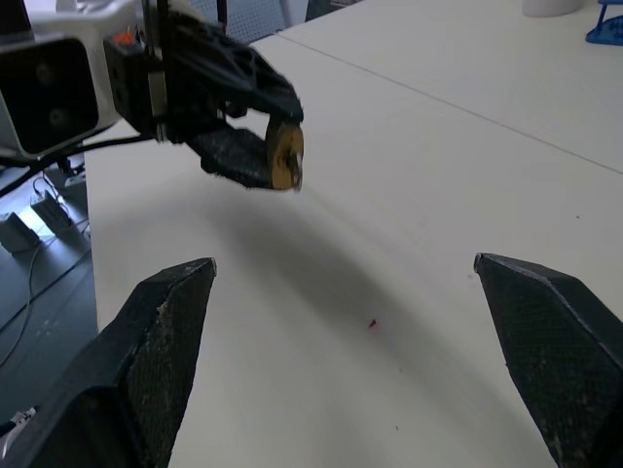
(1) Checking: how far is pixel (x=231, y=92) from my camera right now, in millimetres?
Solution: The camera is 138 millimetres from pixel (x=231, y=92).
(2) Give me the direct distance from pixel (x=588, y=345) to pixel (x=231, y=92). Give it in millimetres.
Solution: Just about 127 millimetres.
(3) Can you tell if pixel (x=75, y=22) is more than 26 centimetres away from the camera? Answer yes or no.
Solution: no
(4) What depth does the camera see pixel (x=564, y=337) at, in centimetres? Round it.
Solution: 7 centimetres, roughly.
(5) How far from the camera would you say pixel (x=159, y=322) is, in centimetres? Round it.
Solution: Around 7 centimetres.
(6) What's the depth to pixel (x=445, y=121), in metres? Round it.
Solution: It's 0.34 metres away.
